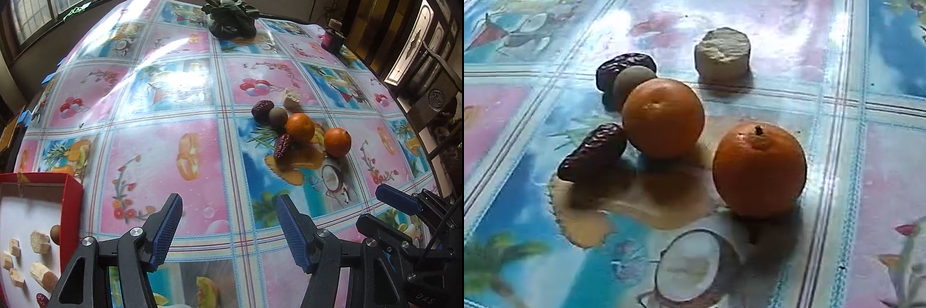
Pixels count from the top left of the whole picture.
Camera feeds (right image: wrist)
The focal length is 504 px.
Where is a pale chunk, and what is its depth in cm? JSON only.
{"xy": [722, 59], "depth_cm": 22.9}
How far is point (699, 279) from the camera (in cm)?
17.4
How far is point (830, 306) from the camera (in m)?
0.154
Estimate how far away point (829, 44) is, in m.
0.240
